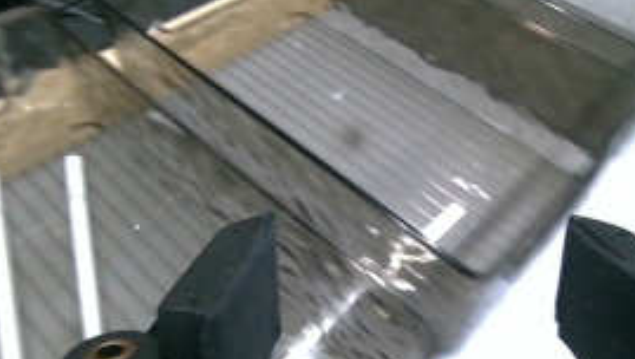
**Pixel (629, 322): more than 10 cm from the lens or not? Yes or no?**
no

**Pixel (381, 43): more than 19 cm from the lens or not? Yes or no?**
yes

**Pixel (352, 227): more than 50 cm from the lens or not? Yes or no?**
no

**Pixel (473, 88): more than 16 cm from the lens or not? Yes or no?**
yes

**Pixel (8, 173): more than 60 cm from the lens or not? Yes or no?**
no

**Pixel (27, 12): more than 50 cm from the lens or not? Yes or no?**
no

